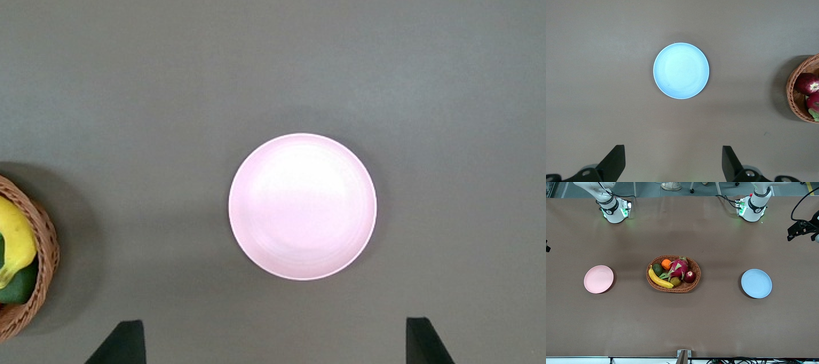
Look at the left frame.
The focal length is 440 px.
### How much more forward travel do the fingers need to be level with the pink plate at (302, 206), in cm?
44.1 cm more.

### distance left right from fingers to the pink plate at (302, 206), in cm?
Approximately 1.2 cm to the right.

